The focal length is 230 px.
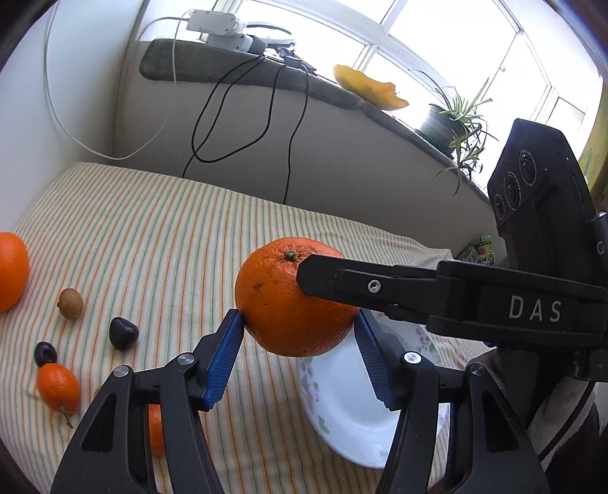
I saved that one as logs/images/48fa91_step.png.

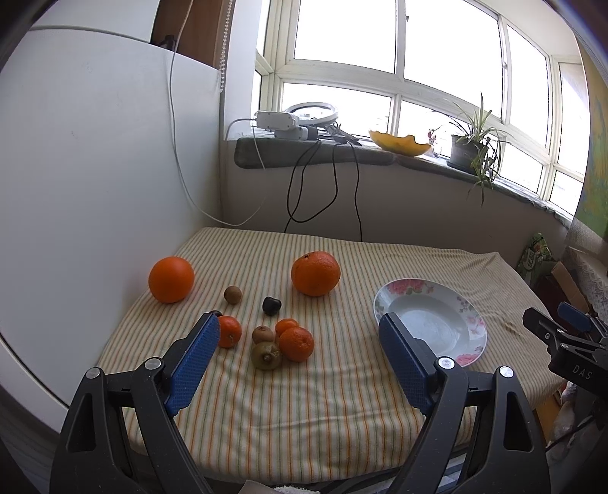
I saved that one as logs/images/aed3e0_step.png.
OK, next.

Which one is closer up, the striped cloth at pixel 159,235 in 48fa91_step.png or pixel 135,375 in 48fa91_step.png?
pixel 135,375 in 48fa91_step.png

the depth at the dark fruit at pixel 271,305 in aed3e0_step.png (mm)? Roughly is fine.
299

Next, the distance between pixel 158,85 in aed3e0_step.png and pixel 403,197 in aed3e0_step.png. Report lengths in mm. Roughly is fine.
618

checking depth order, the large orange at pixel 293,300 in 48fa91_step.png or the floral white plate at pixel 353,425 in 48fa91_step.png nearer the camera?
large orange

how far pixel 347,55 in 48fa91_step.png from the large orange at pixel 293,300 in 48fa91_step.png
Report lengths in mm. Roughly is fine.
1257

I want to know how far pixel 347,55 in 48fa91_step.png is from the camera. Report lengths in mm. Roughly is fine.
825

